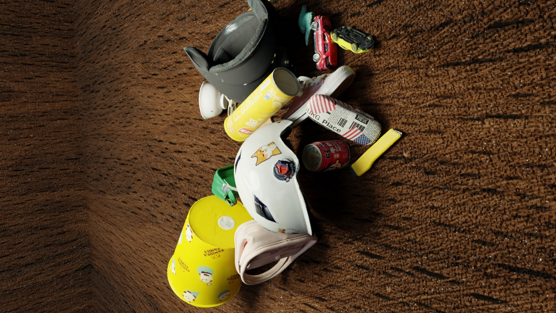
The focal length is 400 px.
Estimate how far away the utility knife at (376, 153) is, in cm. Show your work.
Edge pixels: (397, 130), (352, 175)
Real size parallel to the image plane ≈ 13.4 cm
Size in pixels = √((397 − 352)² + (175 − 130)²) = 64 px
Distance = focal length × real size ÷ size in pixels = 400 × 13.4 ÷ 64 = 83.8 cm
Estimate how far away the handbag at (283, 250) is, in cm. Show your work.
Edge pixels: (234, 240), (316, 239)
Real size parallel to the image plane ≈ 21.0 cm
Size in pixels = √((316 − 234)² + (240 − 239)²) = 82 px
Distance = focal length × real size ÷ size in pixels = 400 × 21.0 ÷ 82 = 102.4 cm
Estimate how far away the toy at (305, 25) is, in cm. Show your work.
Edge pixels: (303, 5), (307, 45)
Real size parallel to the image plane ≈ 9.5 cm
Size in pixels = √((307 − 303)² + (45 − 5)²) = 40 px
Distance = focal length × real size ÷ size in pixels = 400 × 9.5 ÷ 40 = 95.0 cm
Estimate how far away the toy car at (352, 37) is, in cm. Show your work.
Edge pixels: (332, 30), (371, 48)
Real size parallel to the image plane ≈ 9.0 cm
Size in pixels = √((371 − 332)² + (48 − 30)²) = 43 px
Distance = focal length × real size ÷ size in pixels = 400 × 9.0 ÷ 43 = 83.7 cm
